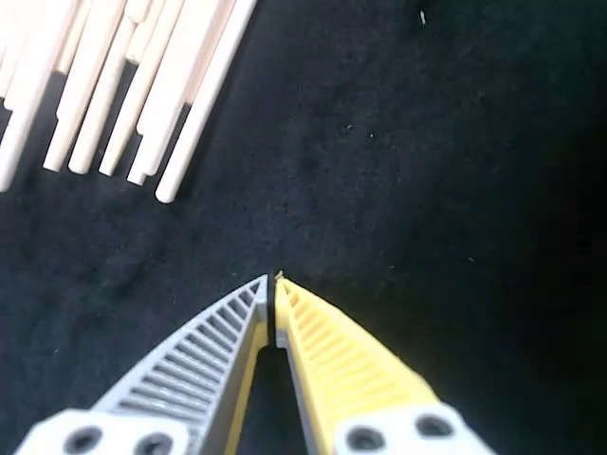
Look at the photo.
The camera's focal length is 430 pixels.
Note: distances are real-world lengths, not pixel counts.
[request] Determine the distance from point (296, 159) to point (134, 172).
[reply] 6.0 centimetres
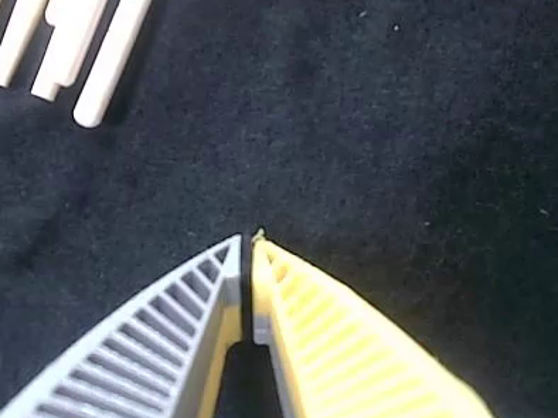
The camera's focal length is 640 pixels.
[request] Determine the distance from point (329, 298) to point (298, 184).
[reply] 4.3 centimetres
